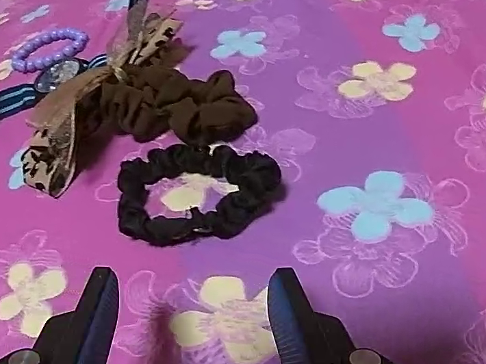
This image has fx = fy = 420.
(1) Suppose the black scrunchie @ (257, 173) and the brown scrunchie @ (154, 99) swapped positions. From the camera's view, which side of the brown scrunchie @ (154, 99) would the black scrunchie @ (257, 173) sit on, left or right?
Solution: left
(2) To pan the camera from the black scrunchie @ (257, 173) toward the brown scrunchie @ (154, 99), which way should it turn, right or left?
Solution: left
